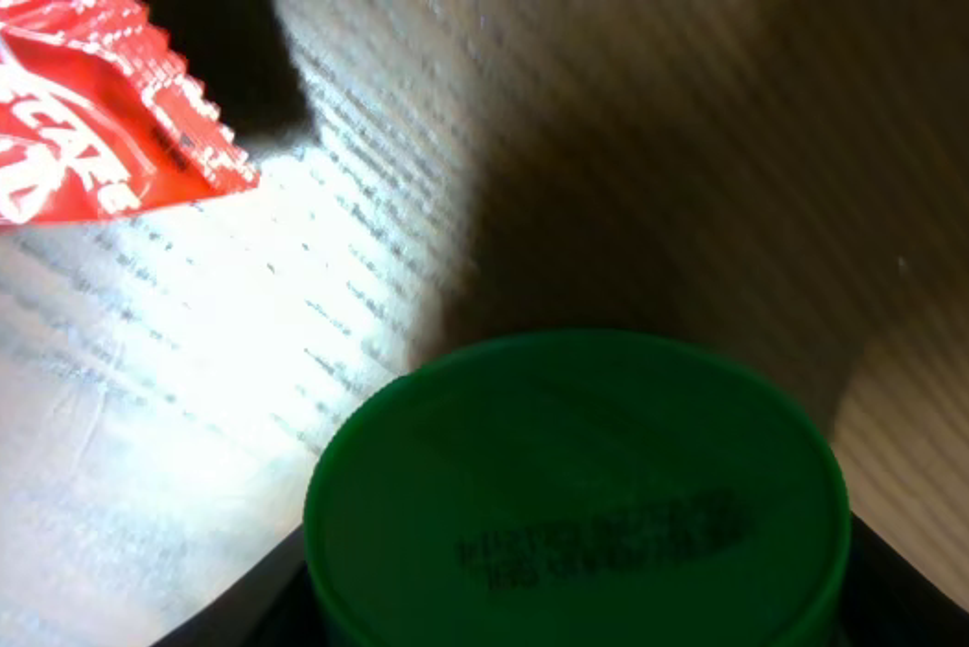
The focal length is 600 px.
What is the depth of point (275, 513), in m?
0.125
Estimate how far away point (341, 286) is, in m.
0.101
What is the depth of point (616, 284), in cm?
10.4
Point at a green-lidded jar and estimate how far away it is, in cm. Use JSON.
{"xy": [579, 494], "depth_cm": 7.2}
